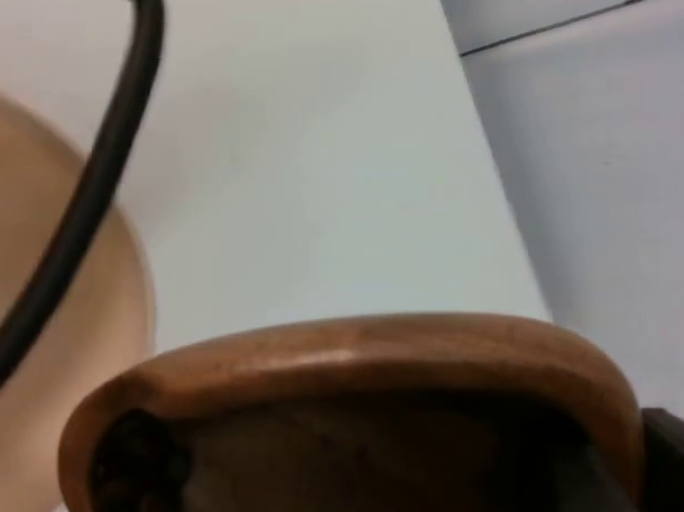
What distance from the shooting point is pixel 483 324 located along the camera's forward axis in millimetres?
100

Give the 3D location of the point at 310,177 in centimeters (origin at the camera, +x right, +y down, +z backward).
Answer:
(-2.1, -5.3, -45.8)

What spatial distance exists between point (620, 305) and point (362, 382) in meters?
0.543

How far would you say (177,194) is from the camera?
39.9 centimetres

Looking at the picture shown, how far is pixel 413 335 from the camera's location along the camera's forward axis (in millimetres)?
98

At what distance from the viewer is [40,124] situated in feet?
1.161

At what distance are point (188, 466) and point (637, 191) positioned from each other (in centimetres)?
48.1

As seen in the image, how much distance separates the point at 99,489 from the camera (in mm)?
115

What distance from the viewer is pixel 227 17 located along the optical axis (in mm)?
423

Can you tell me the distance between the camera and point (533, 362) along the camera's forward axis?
0.095 metres

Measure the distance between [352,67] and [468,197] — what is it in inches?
5.71

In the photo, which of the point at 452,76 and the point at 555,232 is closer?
the point at 452,76

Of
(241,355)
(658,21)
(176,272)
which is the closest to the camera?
(241,355)

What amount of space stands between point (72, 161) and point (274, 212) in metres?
0.126

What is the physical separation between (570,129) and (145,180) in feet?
1.080

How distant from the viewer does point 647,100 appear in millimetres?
477

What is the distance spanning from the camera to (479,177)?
56.3 centimetres

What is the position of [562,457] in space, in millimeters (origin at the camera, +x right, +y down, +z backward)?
(32, 29, -98)

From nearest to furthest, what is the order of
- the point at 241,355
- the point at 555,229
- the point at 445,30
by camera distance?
the point at 241,355 → the point at 445,30 → the point at 555,229

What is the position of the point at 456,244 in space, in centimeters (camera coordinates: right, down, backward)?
(9.1, -0.9, -54.4)

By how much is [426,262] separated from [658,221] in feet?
0.573

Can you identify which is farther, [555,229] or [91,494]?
[555,229]

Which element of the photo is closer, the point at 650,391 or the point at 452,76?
the point at 452,76
